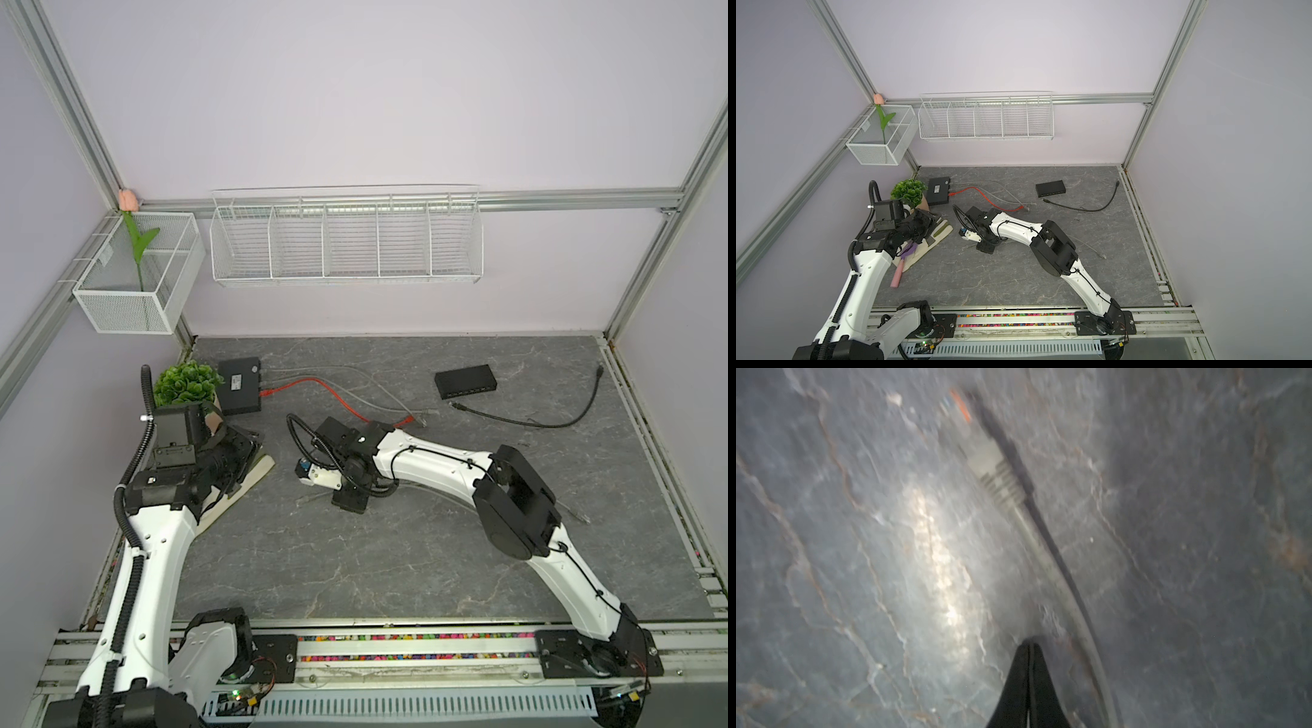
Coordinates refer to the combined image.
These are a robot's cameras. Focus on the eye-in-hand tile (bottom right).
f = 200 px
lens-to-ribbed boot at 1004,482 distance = 75 mm
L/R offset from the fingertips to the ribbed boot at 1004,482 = 7 mm left
